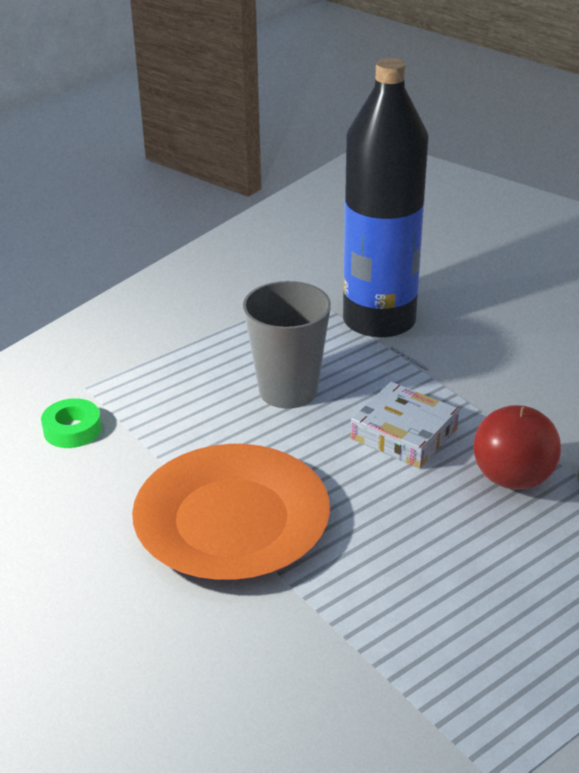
**Question:** How much distance separates the camera from the bottle at pixel x=384, y=207? Report lengths in millimeters.
**Answer:** 1185 mm

**Question:** Depth to the plate at pixel x=231, y=511, please. Report lengths in millimeters.
**Answer:** 1046 mm

**Question:** Between the spot at x=167, y=762 and the spot at x=532, y=506, how much farther out is the latter? Report lengths in millimeters.
**Answer:** 220 mm

